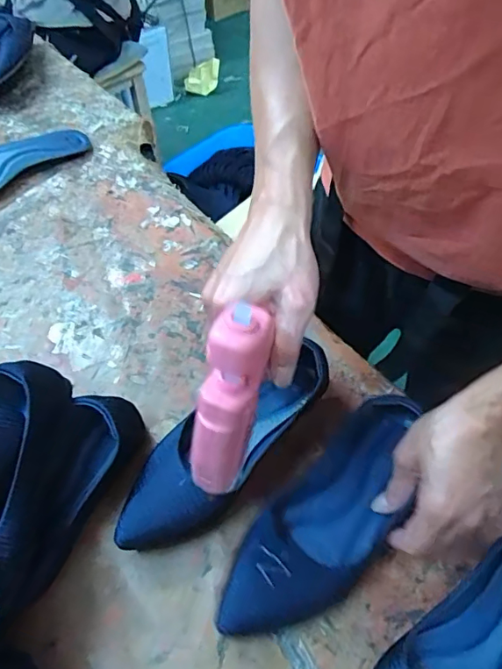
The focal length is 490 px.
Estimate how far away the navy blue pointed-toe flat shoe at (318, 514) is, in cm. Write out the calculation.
Edge pixels: (419, 410), (217, 629)
Real span parallel to the image plane: about 27.1 cm
Span in pixels = sqrt((419 - 217)^2 + (629 - 410)^2) = 298 px
Depth = focal length * real span / span in pixels = 490 * 27.1 / 298 = 44.6 cm
